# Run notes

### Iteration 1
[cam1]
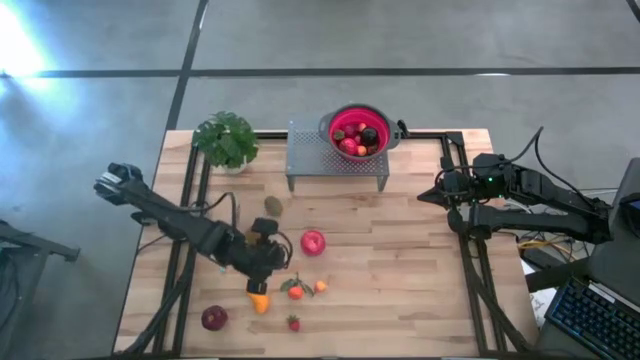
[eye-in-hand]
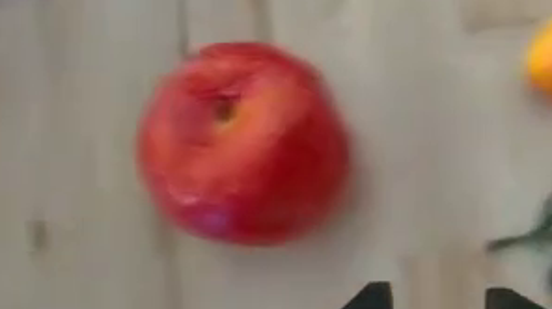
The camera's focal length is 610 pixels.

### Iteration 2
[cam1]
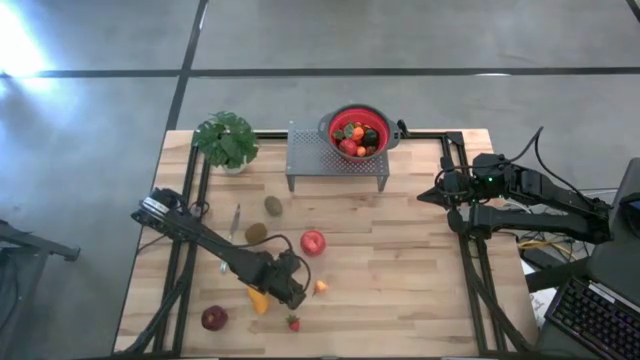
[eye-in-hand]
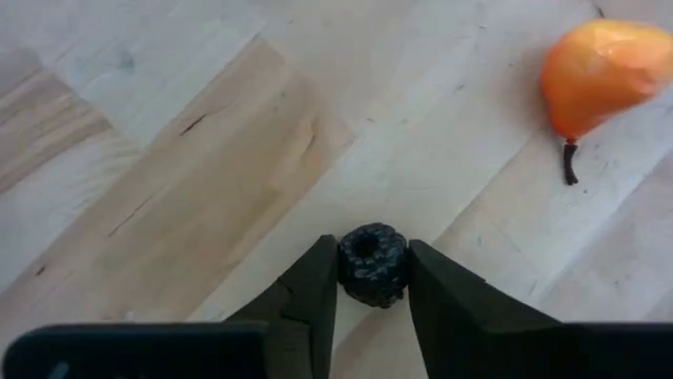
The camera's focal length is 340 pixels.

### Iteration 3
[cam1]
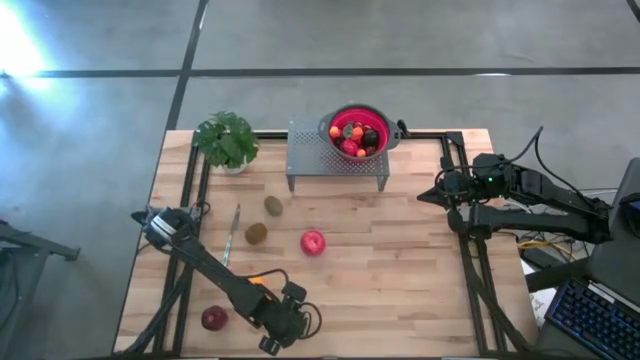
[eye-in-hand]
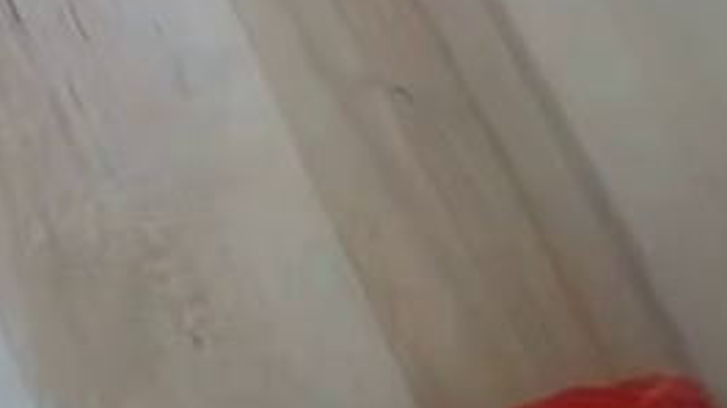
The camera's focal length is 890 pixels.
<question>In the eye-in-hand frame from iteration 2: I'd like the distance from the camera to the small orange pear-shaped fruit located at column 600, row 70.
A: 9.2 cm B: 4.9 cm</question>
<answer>A</answer>
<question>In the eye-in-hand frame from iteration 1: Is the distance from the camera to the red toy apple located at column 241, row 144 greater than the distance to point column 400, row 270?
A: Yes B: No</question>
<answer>B</answer>
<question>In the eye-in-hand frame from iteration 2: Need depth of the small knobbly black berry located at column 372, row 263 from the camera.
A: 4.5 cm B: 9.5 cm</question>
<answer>B</answer>
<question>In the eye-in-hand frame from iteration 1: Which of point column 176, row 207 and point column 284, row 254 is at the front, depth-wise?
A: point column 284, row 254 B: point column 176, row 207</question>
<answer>B</answer>
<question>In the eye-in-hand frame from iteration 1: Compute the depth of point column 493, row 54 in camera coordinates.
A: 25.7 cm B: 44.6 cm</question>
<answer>A</answer>
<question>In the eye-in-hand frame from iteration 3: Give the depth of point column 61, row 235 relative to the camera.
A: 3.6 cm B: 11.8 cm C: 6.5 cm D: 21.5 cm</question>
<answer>B</answer>
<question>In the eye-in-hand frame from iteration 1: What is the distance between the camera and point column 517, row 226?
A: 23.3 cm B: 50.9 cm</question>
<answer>A</answer>
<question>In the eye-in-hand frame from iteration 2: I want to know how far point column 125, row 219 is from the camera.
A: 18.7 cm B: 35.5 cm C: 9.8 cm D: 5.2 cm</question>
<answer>C</answer>
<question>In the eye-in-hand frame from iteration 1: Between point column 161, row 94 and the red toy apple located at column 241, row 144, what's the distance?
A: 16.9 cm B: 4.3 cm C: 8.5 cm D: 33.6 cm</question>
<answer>B</answer>
